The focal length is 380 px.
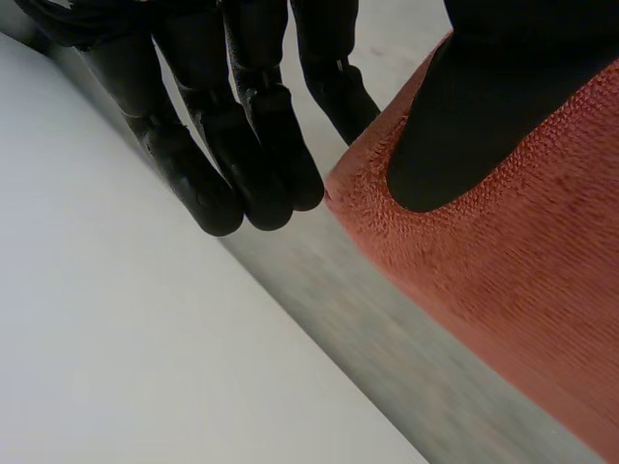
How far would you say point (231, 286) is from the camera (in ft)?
1.582

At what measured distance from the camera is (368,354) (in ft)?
1.774

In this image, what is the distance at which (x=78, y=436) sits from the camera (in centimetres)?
21.7

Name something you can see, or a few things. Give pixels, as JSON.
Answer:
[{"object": "orange towel", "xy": [521, 290]}]

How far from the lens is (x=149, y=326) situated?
1.072ft

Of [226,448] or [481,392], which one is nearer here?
[226,448]

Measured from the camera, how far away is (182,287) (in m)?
0.404

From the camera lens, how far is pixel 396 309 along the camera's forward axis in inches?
20.93

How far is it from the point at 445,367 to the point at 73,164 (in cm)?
52.6

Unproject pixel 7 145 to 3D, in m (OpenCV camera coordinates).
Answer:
(-0.310, -0.092, 0.385)

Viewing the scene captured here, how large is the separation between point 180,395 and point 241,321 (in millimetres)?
149

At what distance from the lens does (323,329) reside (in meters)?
0.569

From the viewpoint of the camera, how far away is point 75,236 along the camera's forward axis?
348 mm

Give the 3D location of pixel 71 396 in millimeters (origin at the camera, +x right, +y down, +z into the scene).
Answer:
(-148, 100, 232)

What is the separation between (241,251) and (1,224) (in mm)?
351

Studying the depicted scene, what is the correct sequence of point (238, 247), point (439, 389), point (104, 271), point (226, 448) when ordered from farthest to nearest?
point (238, 247), point (439, 389), point (104, 271), point (226, 448)

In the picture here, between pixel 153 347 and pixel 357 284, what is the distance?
316 millimetres

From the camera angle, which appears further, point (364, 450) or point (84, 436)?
point (364, 450)
